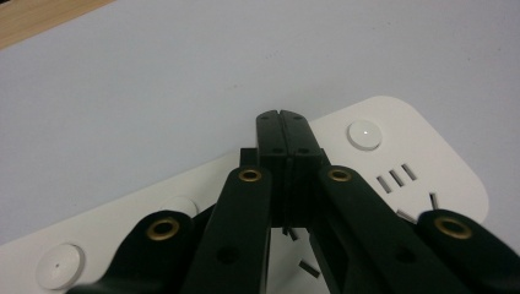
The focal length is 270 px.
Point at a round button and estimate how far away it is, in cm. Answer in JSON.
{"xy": [364, 134], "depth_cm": 11.8}
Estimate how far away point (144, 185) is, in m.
0.141
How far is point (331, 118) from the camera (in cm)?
12.5
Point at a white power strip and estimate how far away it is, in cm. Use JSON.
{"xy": [393, 159], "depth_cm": 11.4}
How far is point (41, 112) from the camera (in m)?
0.168
